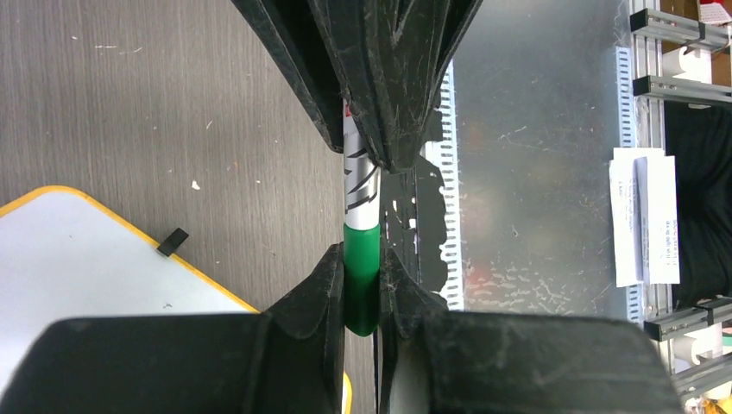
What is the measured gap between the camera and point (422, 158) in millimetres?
481

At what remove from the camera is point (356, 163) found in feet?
0.325

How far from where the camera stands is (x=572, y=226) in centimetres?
58.4

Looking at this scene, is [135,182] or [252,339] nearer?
[252,339]

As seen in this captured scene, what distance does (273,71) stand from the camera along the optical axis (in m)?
0.415

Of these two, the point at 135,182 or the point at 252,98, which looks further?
the point at 252,98

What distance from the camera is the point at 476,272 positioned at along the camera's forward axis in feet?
1.681

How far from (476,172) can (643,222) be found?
1.095ft

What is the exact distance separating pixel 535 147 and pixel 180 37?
0.487 meters

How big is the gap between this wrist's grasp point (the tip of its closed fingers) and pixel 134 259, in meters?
0.265

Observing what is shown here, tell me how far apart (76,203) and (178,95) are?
14.0 centimetres

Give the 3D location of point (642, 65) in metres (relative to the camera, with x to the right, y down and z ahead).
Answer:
(0.494, -0.256, 0.658)

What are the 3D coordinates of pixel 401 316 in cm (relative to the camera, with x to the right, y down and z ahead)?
(0.8, 2.3, 7.8)

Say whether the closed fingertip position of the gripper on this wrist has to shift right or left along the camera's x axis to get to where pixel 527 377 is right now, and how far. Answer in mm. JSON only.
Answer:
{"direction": "right", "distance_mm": 16}

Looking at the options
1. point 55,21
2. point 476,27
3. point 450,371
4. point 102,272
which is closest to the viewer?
point 450,371

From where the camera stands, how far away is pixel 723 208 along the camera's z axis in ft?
2.672

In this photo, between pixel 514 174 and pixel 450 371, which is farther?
pixel 514 174

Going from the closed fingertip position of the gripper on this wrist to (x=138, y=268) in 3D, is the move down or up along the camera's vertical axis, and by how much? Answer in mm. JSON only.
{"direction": "down", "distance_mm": 33}

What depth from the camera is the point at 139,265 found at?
32.2 centimetres

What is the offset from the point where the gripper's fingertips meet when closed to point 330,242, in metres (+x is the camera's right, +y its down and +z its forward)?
(-0.039, 0.021, 0.288)

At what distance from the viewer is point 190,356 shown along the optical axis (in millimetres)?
31

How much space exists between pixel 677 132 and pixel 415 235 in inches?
25.28

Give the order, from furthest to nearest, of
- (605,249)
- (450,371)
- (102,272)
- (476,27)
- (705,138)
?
1. (705,138)
2. (605,249)
3. (476,27)
4. (102,272)
5. (450,371)

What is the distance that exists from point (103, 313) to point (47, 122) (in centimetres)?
19.2

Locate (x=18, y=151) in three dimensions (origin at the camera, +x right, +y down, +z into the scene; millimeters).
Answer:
(-309, -52, 328)

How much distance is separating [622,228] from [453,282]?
343 mm

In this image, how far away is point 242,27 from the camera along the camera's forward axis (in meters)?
0.403
